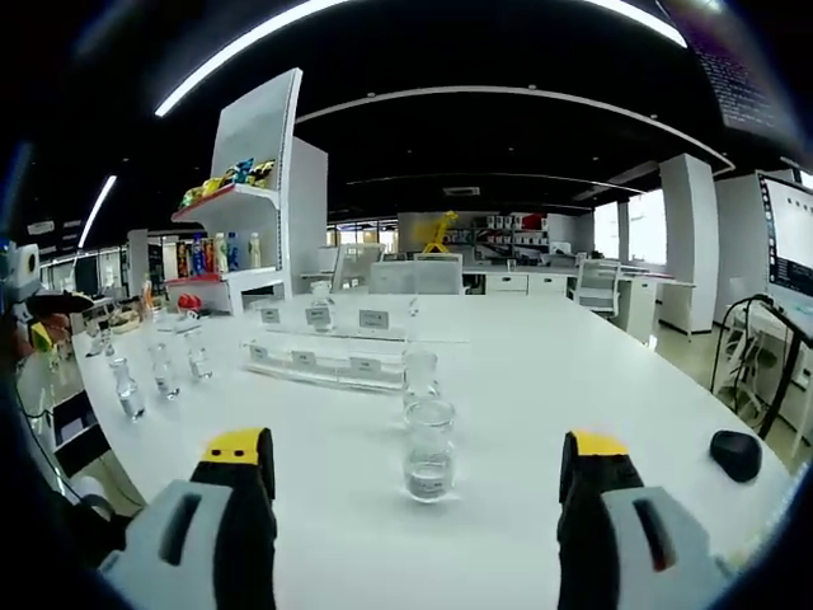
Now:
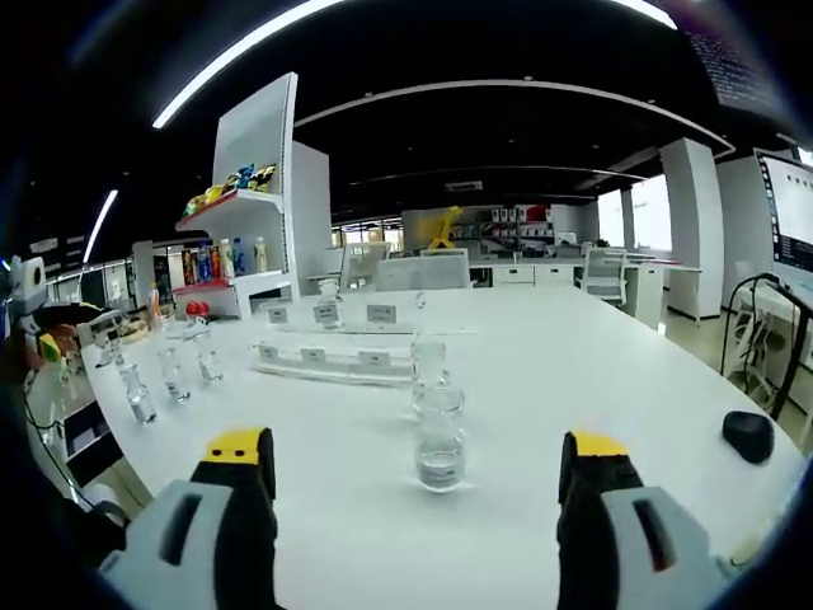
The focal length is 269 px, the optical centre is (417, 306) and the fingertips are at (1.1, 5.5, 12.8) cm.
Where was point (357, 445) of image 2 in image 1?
[346, 451]
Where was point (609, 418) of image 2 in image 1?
[598, 432]
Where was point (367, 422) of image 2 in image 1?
[357, 428]
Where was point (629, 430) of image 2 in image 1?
[625, 436]
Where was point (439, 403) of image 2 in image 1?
[430, 416]
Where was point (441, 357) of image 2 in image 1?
[432, 368]
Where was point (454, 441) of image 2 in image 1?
[443, 453]
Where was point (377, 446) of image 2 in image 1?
[367, 453]
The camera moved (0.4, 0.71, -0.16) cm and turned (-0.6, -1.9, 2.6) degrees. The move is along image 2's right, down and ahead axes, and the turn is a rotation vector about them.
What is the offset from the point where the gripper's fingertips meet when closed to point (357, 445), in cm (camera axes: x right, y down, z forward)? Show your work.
Same point in image 1: (346, 451)
Lens distortion: too large to triangulate
Estimated depth: about 26.1 cm
Right of the camera: about -6.6 cm
Down from the camera: about 15.2 cm
From the fingertips = (right, down, depth) - fingertips = (-6.6, 15.2, 26.1) - (1.1, 5.5, 12.8) = (-7.7, 9.7, 13.3) cm
Between the fingers? no
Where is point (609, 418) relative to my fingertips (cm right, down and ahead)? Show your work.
Same point in image 1: (598, 432)
Lens distortion: too large to triangulate
Estimated depth: about 23.9 cm
Right of the camera: about 22.8 cm
Down from the camera: about 13.4 cm
From the fingertips = (right, down, depth) - fingertips = (22.8, 13.4, 23.9) - (1.1, 5.5, 12.8) = (21.7, 7.9, 11.1) cm
Between the fingers? no
